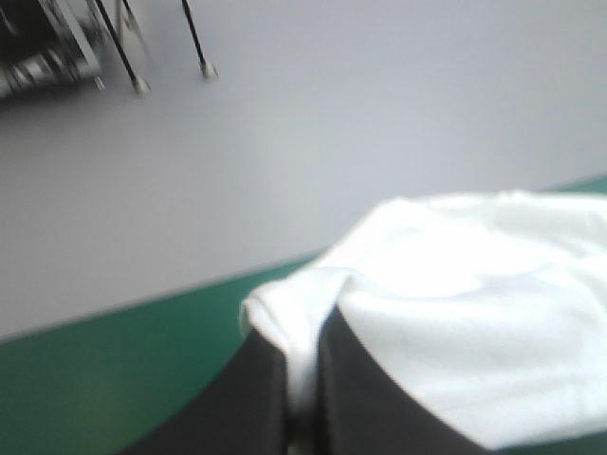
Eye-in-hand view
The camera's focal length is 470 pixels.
Q: How far do you reckon the surface at (201, 436) is from the surface at (161, 409)?
A: 44.9 cm
Q: Do you think the surface at (373, 368) or the surface at (224, 320) is closer to the camera?
A: the surface at (373, 368)
Q: what's the real distance the surface at (70, 436) to the surface at (224, 320)
A: 17.8 cm
Q: Less than 40 cm from the camera: is that where the surface at (38, 383) is?
A: no
Q: What's the range from the camera to the surface at (70, 436)?
A: 45.3 cm
Q: Depth comparison between the surface at (111, 390) and the surface at (201, 436): which is farther?
A: the surface at (111, 390)
Q: For the log: distance between the surface at (111, 390) and the surface at (373, 368)?
A: 47.8 cm
Q: How far is the surface at (161, 409) from where the picture was taken?
A: 45.9 cm
